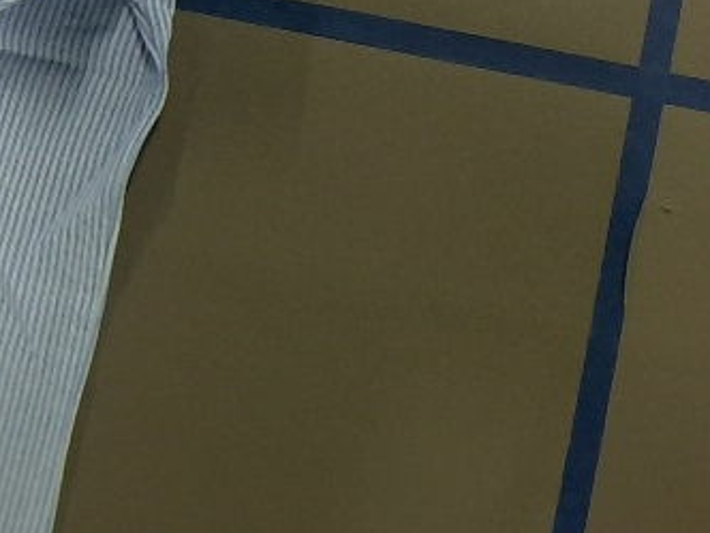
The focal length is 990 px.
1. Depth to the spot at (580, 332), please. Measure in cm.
Approximately 30.8 cm
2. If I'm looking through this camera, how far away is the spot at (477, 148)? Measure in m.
Approximately 0.307 m
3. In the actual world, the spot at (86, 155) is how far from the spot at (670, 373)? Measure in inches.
Approximately 7.6 in
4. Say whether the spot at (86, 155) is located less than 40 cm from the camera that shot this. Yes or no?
Yes
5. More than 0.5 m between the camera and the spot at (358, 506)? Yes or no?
No
